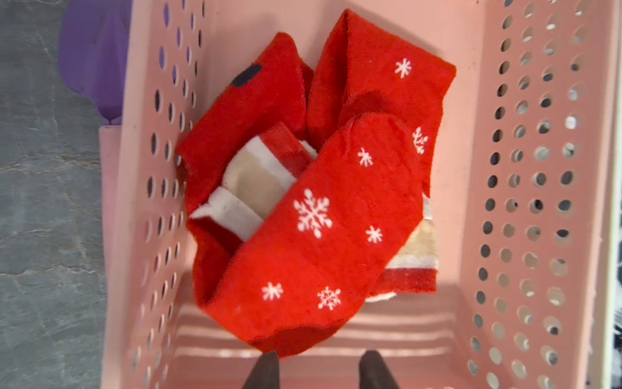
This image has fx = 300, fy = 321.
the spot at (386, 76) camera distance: 18.4 centimeters.
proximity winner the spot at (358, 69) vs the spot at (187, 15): The spot at (187, 15).
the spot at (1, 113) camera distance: 15.8 centimeters.
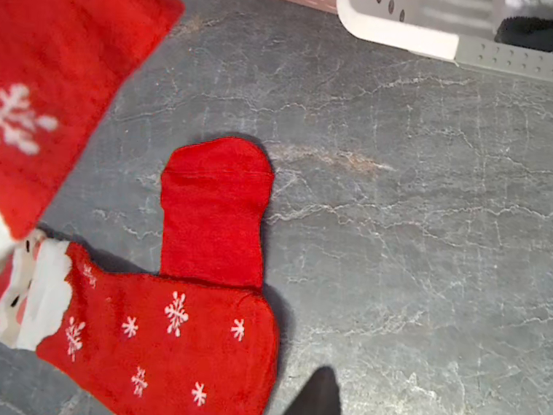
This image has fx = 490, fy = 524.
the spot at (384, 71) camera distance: 30.5 centimeters.
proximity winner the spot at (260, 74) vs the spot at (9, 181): The spot at (9, 181).
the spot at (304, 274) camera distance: 33.2 centimeters.
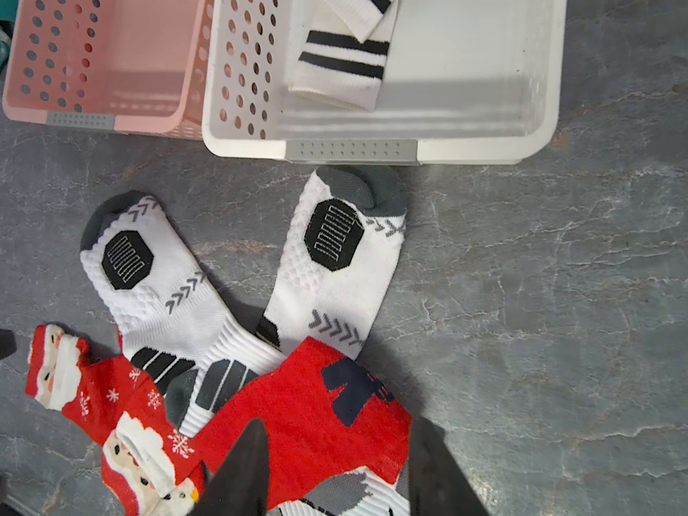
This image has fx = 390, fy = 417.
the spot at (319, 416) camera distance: 27.3 centimeters.
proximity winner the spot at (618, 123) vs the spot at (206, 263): The spot at (618, 123).
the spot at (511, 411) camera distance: 26.6 centimeters.
